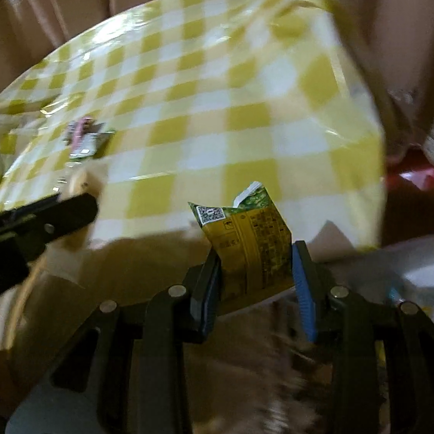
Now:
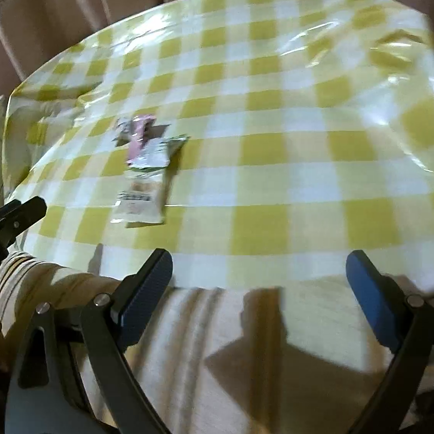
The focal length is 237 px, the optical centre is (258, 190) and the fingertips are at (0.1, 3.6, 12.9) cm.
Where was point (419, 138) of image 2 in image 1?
[316, 99]
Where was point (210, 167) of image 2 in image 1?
[127, 150]
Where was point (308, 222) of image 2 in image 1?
[193, 186]
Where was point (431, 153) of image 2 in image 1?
[329, 111]
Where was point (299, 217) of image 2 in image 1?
[186, 182]
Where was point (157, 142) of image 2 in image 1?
[90, 136]
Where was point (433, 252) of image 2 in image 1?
[325, 210]
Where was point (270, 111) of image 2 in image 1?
[185, 98]
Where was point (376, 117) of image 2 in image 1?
[277, 87]
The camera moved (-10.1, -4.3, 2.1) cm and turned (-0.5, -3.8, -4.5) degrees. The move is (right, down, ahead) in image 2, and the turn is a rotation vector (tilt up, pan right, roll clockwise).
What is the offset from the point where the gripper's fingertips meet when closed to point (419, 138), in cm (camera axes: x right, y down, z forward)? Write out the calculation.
Same point in image 1: (316, 99)
Lens distortion: too large to triangulate
Depth ≈ 23.5 cm
Right of the camera ≈ 19.6 cm
Down from the camera ≈ -6.3 cm
From the fingertips = (right, down, depth) - fingertips = (19.6, -6.3, 23.5) - (0.1, 3.6, 12.9) = (19.5, -9.9, 10.6) cm
Between the fingers? no
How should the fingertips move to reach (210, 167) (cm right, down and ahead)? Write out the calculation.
Same point in image 1: (127, 150)
Lens distortion: too large to triangulate
Depth ≈ 28.1 cm
Right of the camera = (x - centre x) × depth / focal length = (210 - 258) × 28.1 / 237 = -5.7 cm
Down from the camera = (y - centre y) × depth / focal length = (167 - 190) × 28.1 / 237 = -2.7 cm
From the fingertips = (right, down, depth) - fingertips = (-5.7, -2.7, 28.1) - (0.1, 3.6, 12.9) = (-5.8, -6.3, 15.2) cm
Between the fingers? no
